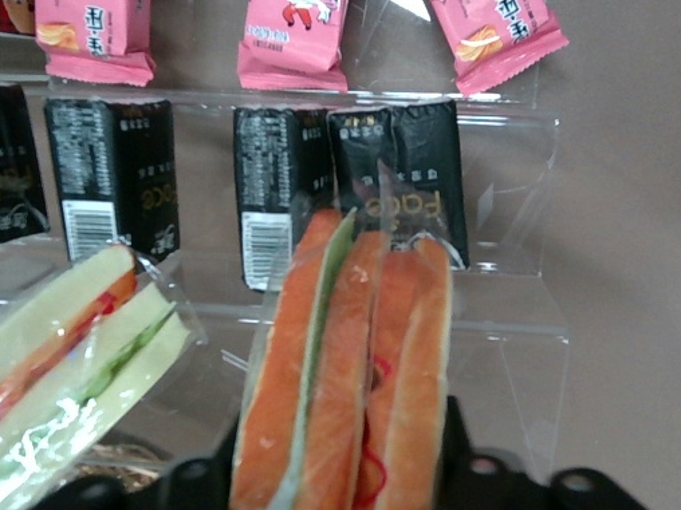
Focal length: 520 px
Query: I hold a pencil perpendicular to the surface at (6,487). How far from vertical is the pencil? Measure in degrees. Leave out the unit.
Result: 49
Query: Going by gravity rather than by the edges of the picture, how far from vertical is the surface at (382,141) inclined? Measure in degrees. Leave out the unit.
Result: 83
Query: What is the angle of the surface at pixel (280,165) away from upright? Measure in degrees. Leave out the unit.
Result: 88
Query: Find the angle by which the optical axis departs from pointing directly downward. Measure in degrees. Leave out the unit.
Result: 18
